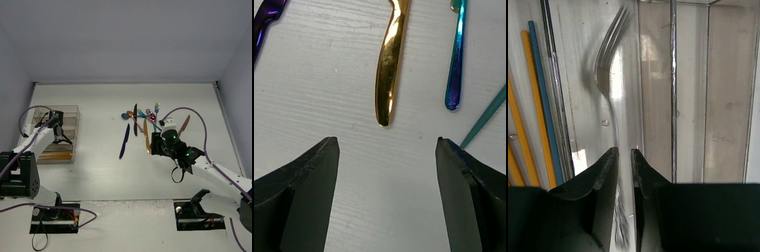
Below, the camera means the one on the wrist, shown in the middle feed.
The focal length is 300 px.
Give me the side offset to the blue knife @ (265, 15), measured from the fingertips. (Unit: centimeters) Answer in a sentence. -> The lateral shift required before the jaws line up with the blue knife @ (265, 15) is 10.3 cm left.
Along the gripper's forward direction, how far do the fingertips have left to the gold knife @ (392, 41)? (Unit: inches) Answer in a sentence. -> Counting only the direction the gripper points, the gold knife @ (392, 41) is ahead of the jaw tips by 4.3 in.
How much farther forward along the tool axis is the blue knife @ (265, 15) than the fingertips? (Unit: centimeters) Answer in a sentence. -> The gripper's remaining advance to be level with the blue knife @ (265, 15) is 14.2 cm.
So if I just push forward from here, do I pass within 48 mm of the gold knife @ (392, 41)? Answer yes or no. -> Yes.
